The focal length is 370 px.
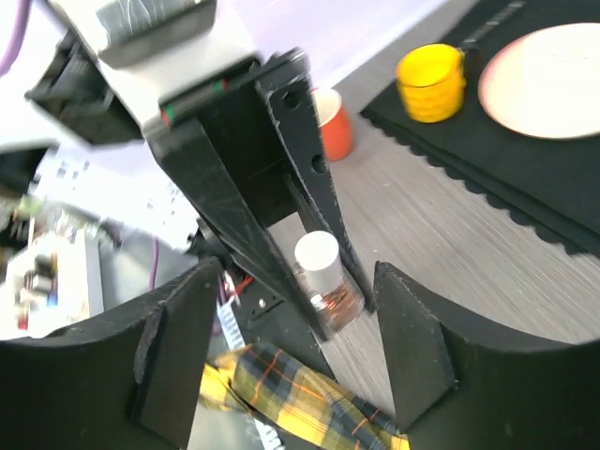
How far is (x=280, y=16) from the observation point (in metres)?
0.654

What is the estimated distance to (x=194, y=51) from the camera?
0.147 m

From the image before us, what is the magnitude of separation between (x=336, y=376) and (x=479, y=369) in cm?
45.5

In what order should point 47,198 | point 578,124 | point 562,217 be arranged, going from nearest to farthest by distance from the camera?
point 47,198 < point 562,217 < point 578,124

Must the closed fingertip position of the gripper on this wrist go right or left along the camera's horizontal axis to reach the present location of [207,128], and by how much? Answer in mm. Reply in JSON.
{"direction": "left", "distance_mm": 37}

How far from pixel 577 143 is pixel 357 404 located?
43.6 centimetres

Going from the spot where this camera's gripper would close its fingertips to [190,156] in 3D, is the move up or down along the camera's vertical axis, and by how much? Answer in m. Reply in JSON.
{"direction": "up", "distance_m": 0.045}

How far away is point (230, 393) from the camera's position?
0.462 metres

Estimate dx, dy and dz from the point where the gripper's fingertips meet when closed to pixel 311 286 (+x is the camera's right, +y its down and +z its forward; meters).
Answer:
(0.007, 0.008, 0.006)

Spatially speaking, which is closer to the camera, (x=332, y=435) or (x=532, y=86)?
(x=332, y=435)

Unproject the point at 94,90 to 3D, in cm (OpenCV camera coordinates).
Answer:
(-13.4, -8.7, 23.5)

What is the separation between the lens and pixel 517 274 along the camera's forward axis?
44.2 cm

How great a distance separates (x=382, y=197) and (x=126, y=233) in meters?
0.568

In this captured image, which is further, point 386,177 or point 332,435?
point 386,177

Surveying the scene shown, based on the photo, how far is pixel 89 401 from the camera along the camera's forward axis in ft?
0.199

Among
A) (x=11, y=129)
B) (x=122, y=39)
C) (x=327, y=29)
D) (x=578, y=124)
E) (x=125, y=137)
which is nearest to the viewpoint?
(x=122, y=39)

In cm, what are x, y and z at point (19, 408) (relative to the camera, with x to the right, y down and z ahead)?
(-3.9, 2.5, 5.0)

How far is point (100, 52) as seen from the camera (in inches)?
4.29

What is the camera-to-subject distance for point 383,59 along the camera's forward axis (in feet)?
2.322

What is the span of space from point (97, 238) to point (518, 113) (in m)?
0.854

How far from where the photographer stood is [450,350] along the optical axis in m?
0.071

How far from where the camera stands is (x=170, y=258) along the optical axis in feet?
2.352

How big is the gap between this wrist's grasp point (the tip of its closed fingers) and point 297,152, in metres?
0.052

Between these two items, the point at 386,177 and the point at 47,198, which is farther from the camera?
the point at 386,177

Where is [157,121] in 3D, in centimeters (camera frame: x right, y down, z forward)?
(-6.2, -4.4, 15.7)

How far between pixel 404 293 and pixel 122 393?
73 millimetres

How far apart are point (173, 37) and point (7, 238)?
148.1 cm
